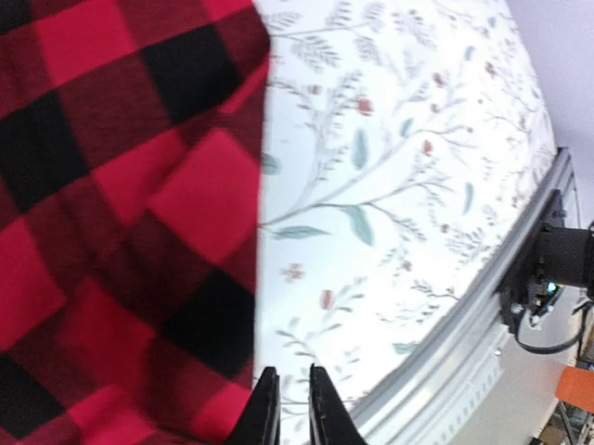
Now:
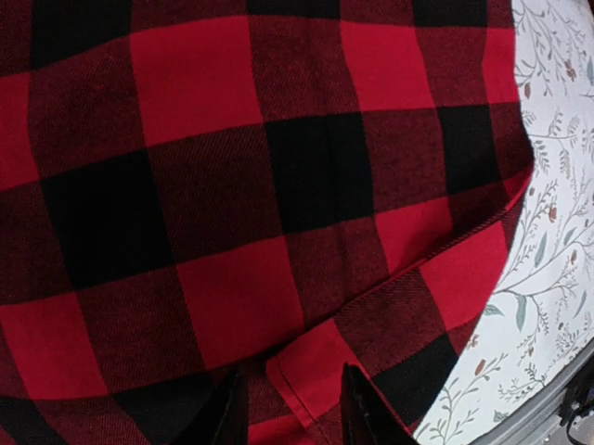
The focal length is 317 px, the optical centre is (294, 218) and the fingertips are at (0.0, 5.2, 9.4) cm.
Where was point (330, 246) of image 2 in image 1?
[56, 212]
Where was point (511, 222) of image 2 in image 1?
[247, 125]
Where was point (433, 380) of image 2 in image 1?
[231, 324]
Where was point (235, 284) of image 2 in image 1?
out of view
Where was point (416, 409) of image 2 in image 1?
[234, 362]
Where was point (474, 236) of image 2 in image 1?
[198, 154]
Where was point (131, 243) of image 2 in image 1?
out of view
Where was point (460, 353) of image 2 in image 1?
[256, 287]
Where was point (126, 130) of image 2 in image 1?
out of view
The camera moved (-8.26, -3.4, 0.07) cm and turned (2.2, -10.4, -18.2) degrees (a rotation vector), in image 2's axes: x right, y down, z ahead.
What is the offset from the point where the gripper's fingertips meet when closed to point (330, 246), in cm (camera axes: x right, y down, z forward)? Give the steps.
Same point in image 1: (56, 212)
Lens distortion: too large to triangulate
Depth by eye ≈ 11.6 cm
Right of the camera = (x - centre x) × depth / focal length = (330 - 294) × 11.6 / 317 = 1.3 cm
Down from the camera = (y - centre y) × depth / focal length = (246 - 218) × 11.6 / 317 = 1.0 cm
Offset = (right, down, depth) - fingertips = (1.3, 1.0, 11.6) - (0.0, 5.2, 9.4) = (1.3, -4.2, 2.2) cm
Between the fingers? no
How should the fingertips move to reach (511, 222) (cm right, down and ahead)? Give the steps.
Same point in image 1: (247, 125)
Lens distortion: too large to triangulate
Depth by eye ≈ 12.1 cm
Right of the camera ≈ 9.9 cm
Down from the camera ≈ 0.2 cm
Offset = (right, down, depth) - fingertips = (9.9, 0.2, 12.1) - (0.0, 5.2, 9.4) = (9.9, -5.0, 2.7) cm
Between the fingers? no
